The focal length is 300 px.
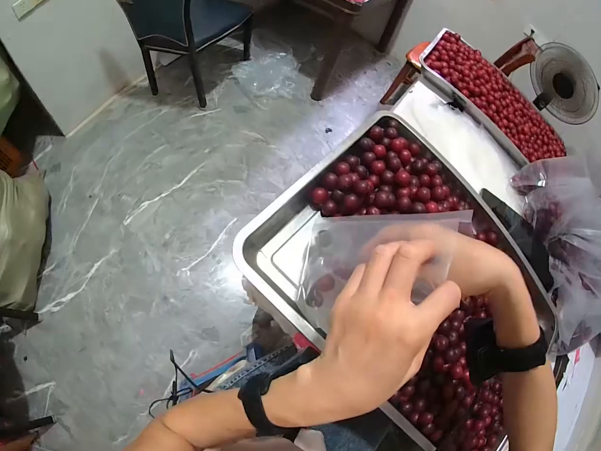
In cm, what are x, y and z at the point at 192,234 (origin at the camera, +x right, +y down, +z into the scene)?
(-47.2, 3.8, 125.7)

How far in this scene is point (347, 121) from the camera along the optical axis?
165.4 cm

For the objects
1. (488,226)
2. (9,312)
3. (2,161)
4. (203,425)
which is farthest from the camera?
(2,161)

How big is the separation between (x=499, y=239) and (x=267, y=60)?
1.639 meters

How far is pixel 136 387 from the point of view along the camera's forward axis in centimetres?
97.3

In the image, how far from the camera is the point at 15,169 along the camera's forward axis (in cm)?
108.7

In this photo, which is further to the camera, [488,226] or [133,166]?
[133,166]

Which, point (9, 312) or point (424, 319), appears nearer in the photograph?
point (424, 319)

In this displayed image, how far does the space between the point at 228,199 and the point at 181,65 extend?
972 mm

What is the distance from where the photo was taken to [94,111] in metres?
1.364

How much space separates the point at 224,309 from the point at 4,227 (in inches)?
40.04

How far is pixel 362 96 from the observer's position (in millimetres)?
1807

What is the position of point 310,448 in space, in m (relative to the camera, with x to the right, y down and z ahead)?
(0.032, 0.369, 0.399)

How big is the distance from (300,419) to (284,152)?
1.426 m

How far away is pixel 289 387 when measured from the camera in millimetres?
206

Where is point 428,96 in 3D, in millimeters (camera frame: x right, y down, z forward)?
(307, -301, 609)

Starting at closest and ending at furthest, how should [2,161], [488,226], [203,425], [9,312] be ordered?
[203,425] → [488,226] → [9,312] → [2,161]

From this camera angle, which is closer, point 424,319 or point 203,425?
point 424,319

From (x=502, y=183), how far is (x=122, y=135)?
64.90 inches

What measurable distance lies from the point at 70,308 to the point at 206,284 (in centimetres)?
64.8

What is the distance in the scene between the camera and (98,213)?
3.890 ft

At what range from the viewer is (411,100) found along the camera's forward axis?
570 mm

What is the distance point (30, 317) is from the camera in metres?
0.906
